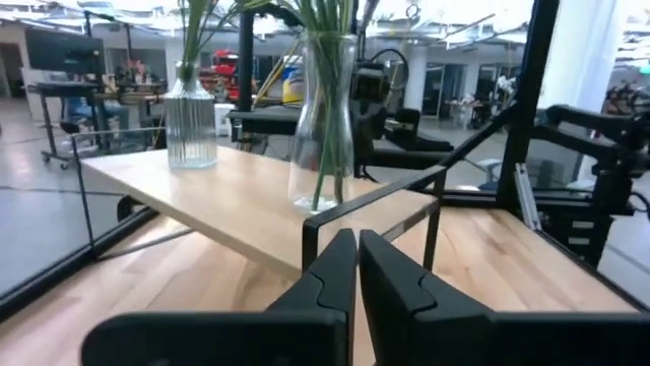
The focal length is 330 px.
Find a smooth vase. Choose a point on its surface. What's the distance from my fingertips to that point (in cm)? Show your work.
Where the fingertips would meet: at (358, 244), depth ≈ 11.0 cm
Smooth vase: at (321, 171), depth ≈ 28.8 cm
Forward = object depth - fingertip depth = 28.8 - 11.0 = 17.8 cm
Right of the fingertips ≈ -1.6 cm
Down from the fingertips ≈ -3.3 cm
Distance = √(forward² + right² + down²) = √(17.8² + (-1.6)² + (-3.3)²) = 18.2 cm
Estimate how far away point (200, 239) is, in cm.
56.6
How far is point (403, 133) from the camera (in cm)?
60.8
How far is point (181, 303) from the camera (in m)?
0.395
